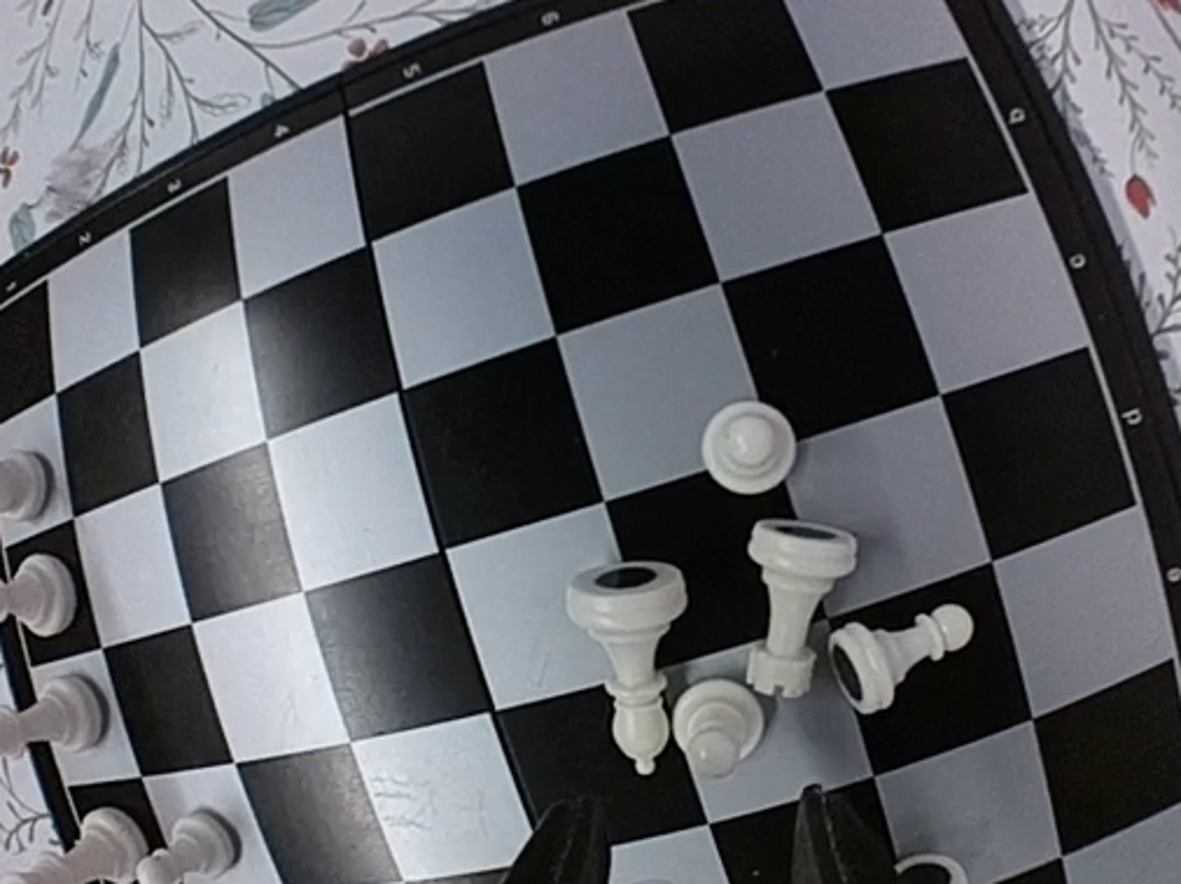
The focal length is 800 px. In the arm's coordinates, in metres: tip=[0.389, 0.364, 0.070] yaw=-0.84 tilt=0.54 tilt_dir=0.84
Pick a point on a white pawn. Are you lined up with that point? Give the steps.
White pawn: pixel (66, 714)
Where the gripper would land: (708, 750)
Error right in the image ≈ -0.147 m
Error up in the image ≈ -0.007 m (as if seen from straight overhead; perspective puts the point's pixel above the landing spot)
Image right, in the arm's axes = (cos(yaw), sin(yaw)) = (cos(-0.84), sin(-0.84)) = (0.667, -0.745)
Image up, in the arm's axes = (-sin(yaw), cos(yaw)) = (0.745, 0.667)
Move = error right × image right + error up × image up = -0.147 × (0.667, -0.745) + (-0.007) × (0.745, 0.667) = (-0.103, 0.105) m
New position = tip + move = (0.389, 0.364) + (-0.103, 0.105) = (0.286, 0.469) m
Distance to move = √((-0.103)² + 0.105²) = 0.147 m
Lined up (within 0.02 m)? 0.147 ≥ 0.02, so no
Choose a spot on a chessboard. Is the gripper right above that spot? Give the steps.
Chessboard: pixel (383, 369)
Where the gripper would land: (708, 750)
Error right in the image ≈ -0.061 m
Error up in the image ≈ 0.070 m
Image right, in the arm's axes = (cos(yaw), sin(yaw)) = (cos(-0.84), sin(-0.84)) = (0.667, -0.745)
Image up, in the arm's axes = (-sin(yaw), cos(yaw)) = (0.745, 0.667)
Move = error right × image right + error up × image up = -0.061 × (0.667, -0.745) + 0.070 × (0.745, 0.667) = (0.011, 0.092) m
New position = tip + move = (0.389, 0.364) + (0.011, 0.092) = (0.400, 0.456) m
Distance to move = √(0.011² + 0.092²) = 0.093 m
Lined up (within 0.02 m)? 0.093 ≥ 0.02, so no
